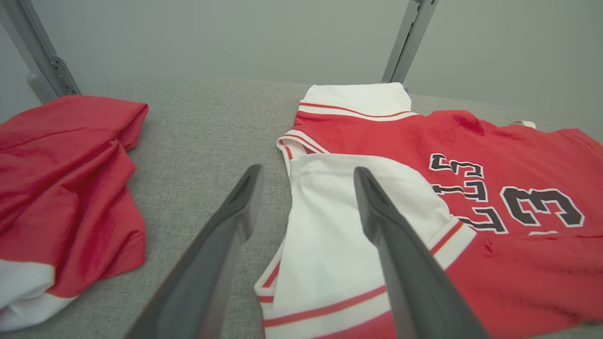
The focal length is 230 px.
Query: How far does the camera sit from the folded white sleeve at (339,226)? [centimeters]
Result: 16.9 cm
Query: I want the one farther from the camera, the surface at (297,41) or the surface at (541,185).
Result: the surface at (297,41)
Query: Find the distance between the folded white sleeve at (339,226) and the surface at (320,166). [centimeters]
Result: 5.1 cm
